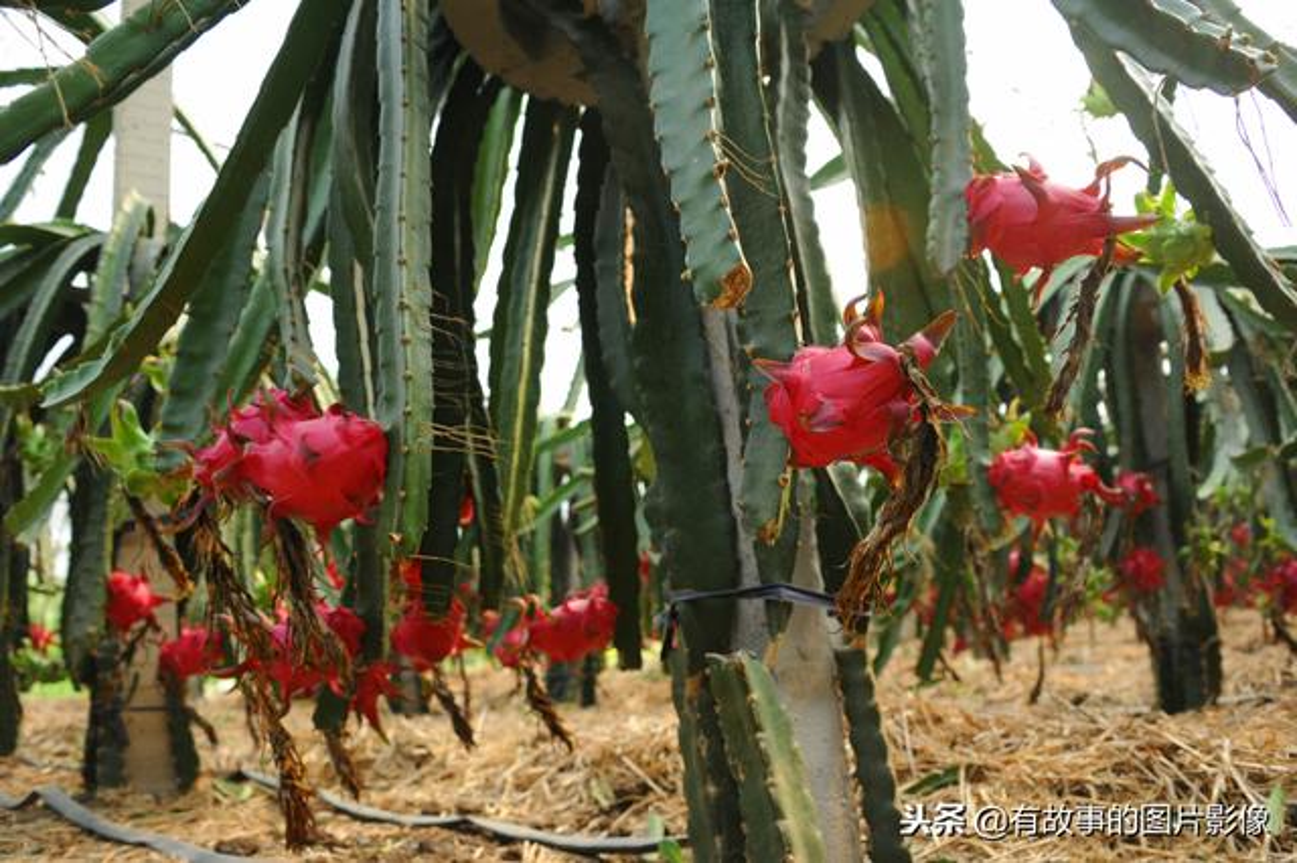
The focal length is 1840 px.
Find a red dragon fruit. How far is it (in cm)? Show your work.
Location: (850, 394)
Opposite edges: (789, 438), (953, 317)
Span in the image = sqrt((953 - 789)**2 + (438 - 317)**2) = 204 px
Physical span ~ 12.9 cm
Depth = focal length * physical span / span in the image = 1840 * 12.9 / 204 = 116.4 cm
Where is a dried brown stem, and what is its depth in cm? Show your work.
Location: (256, 681)
Opposite edges: (203, 507), (309, 843)
Span in the image = sqrt((309 - 203)**2 + (843 - 507)**2) = 352 px
Physical span ~ 27.1 cm
Depth = focal length * physical span / span in the image = 1840 * 27.1 / 352 = 141.7 cm
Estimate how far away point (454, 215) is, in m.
1.691
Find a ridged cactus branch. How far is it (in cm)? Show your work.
Location: (606, 408)
Opposite edges: (586, 112), (627, 667)
Span in the image = sqrt((627 - 586)**2 + (667 - 112)**2) = 557 px
Physical span ~ 53.0 cm
Depth = focal length * physical span / span in the image = 1840 * 53.0 / 557 = 175.1 cm
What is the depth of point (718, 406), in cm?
145.2
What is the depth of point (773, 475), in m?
1.215
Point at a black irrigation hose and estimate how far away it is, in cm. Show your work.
Location: (477, 823)
Opposite edges: (234, 778), (679, 843)
Span in the image = sqrt((679 - 234)**2 + (843 - 778)**2) = 450 px
Physical span ~ 49.3 cm
Depth = focal length * physical span / span in the image = 1840 * 49.3 / 450 = 201.6 cm
